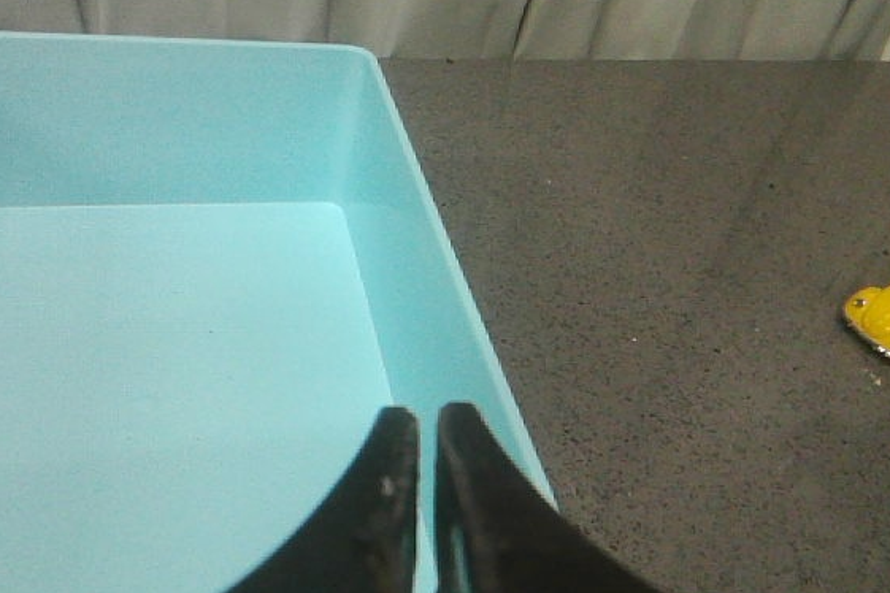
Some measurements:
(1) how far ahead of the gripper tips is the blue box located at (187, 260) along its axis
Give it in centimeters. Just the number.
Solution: 30.2
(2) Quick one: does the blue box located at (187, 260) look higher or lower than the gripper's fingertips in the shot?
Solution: higher
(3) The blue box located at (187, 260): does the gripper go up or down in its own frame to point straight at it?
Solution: down
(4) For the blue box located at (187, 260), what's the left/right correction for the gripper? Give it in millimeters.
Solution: left by 124
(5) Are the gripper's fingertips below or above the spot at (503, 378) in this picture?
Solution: below
